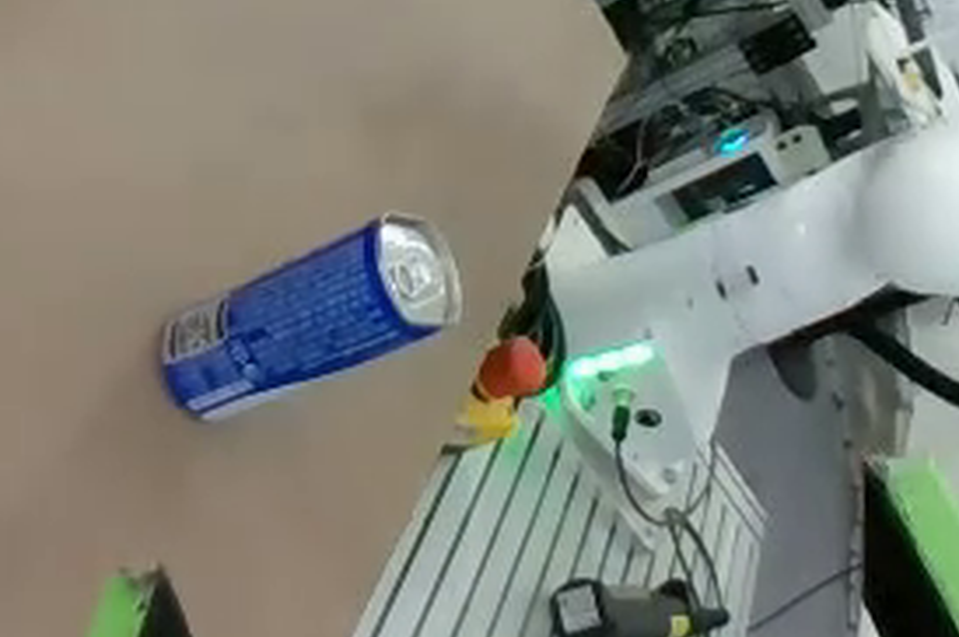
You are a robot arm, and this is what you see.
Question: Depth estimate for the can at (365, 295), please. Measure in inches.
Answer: 18.4

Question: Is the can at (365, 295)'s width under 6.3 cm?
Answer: yes

